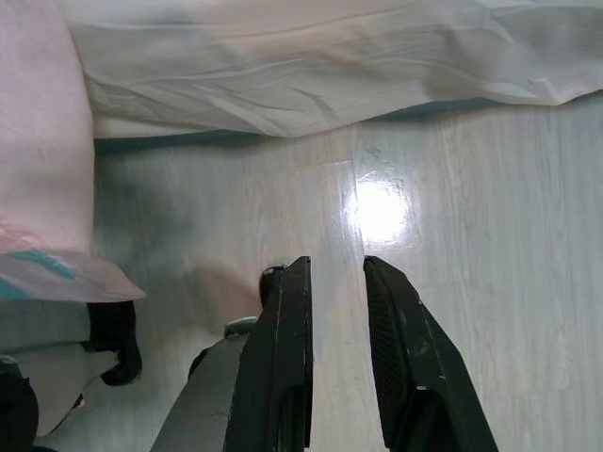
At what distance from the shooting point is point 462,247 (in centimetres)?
61.3

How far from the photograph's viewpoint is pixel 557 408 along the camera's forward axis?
0.64m

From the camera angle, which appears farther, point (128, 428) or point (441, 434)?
point (128, 428)

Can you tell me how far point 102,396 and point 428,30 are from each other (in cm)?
67.5

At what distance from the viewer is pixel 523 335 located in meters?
0.63

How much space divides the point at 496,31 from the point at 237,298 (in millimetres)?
499

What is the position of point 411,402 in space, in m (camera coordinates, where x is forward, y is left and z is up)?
(0.067, -0.019, -0.032)

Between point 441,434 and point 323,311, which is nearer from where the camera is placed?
point 441,434

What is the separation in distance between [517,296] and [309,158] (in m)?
0.41

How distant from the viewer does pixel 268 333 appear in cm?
7.7

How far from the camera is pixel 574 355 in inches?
24.90

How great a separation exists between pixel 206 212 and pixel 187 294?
0.439 ft

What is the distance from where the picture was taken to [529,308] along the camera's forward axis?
24.62 inches

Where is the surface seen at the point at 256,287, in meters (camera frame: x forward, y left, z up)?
(0.604, 0.075, -0.101)

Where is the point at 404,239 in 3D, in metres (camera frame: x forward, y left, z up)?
(0.608, -0.161, -0.025)

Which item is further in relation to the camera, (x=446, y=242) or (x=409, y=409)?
(x=446, y=242)

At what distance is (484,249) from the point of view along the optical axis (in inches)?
24.23

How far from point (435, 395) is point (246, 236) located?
0.55 meters

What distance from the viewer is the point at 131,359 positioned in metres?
0.58

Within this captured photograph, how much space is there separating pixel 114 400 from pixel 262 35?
0.63 m

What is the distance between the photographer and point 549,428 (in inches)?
25.05
